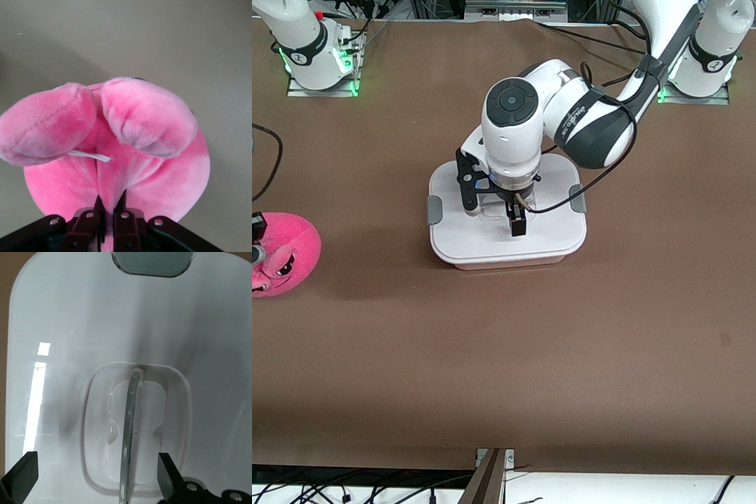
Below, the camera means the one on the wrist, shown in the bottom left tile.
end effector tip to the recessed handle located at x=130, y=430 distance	4.7 centimetres
